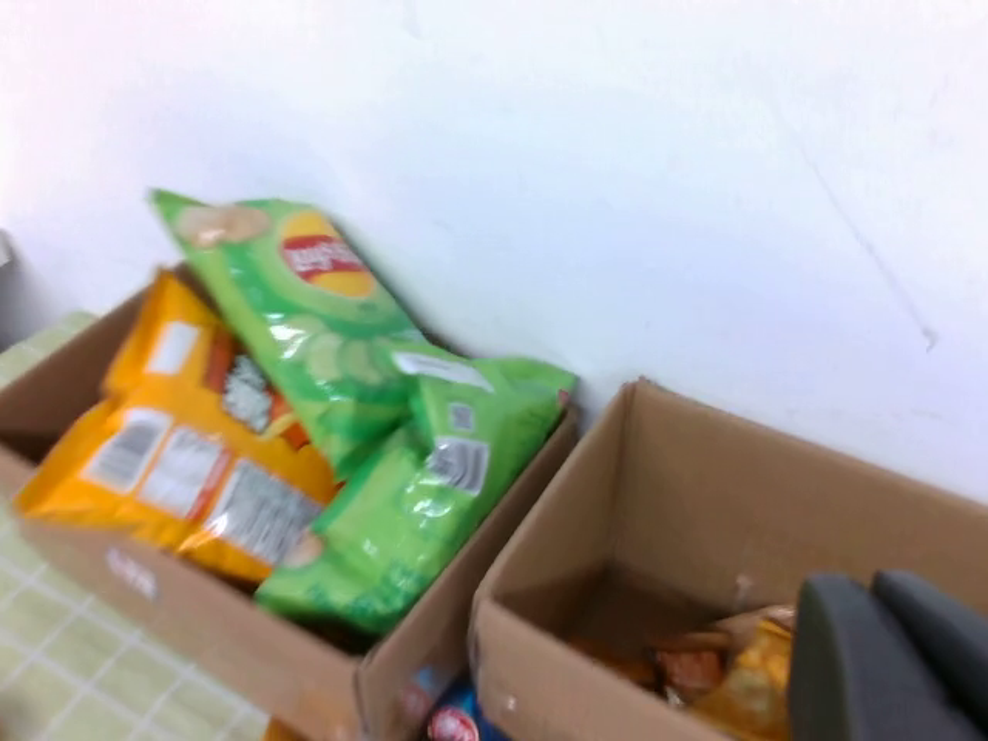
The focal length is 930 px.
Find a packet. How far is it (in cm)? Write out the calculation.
Position in the image: (193, 459)
Endpoints: (106, 400), (304, 525)
Apparent size = √((304 − 106)² + (525 − 400)²) = 234 px
Actual size ≈ 12.4 cm
Distance from the camera = focal length × actual size / apparent size = 930 × 12.4 / 234 = 49.3 cm
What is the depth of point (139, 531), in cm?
48.1
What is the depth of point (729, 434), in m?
0.504
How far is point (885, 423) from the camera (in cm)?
47.8
